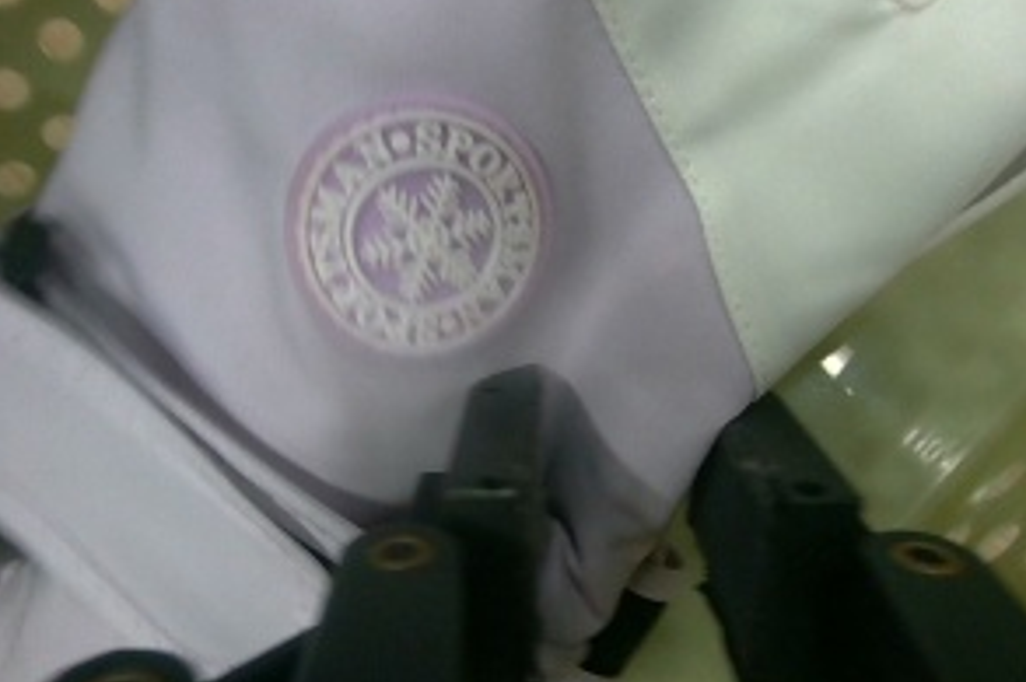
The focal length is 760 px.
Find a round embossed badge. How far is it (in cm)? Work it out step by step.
Location: (414, 194)
Opposite edges: (292, 227), (544, 227)
Size in pixels = 544 - 292 = 252 px
Real size ≈ 2.9 cm
Depth = focal length · real size / size in pixels = 760 · 2.9 / 252 = 8.7 cm
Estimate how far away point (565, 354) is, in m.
0.096
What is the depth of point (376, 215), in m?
0.087
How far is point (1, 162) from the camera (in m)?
0.166
